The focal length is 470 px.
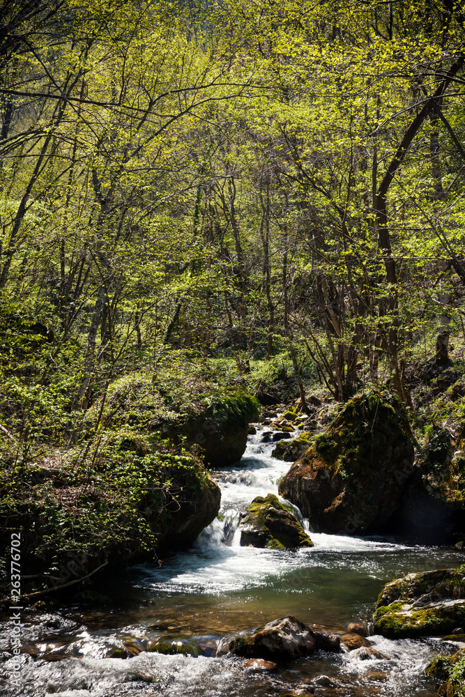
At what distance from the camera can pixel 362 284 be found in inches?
490

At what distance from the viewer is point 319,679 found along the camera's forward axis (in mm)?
4668

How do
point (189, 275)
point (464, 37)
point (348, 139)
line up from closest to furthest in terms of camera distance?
point (464, 37) → point (348, 139) → point (189, 275)

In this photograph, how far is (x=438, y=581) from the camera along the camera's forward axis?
20.4 feet

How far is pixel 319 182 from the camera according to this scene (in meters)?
13.1

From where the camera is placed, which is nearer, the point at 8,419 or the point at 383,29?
the point at 8,419

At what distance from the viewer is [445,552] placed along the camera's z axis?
9211 mm

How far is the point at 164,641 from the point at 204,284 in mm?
8516

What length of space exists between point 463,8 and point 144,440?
7.70 m

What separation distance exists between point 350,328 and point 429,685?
442 inches

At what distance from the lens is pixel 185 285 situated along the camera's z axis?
427 inches

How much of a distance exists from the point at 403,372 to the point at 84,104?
10.5m

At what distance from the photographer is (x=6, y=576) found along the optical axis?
5824 millimetres

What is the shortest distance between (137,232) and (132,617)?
786cm

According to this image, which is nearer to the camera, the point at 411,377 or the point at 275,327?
the point at 411,377

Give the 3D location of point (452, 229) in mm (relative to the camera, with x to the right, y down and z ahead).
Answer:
(3536, -1908, 7574)

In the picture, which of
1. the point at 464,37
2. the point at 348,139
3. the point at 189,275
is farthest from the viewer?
the point at 189,275

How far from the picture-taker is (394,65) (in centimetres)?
648

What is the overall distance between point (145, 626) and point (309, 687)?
7.42 feet

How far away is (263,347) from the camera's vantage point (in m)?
25.3

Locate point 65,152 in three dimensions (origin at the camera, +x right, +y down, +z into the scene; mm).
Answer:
(-5894, -6914, 16625)

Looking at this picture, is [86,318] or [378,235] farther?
[86,318]

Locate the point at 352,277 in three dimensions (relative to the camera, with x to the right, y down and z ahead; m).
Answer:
(3.18, -1.89, 12.50)
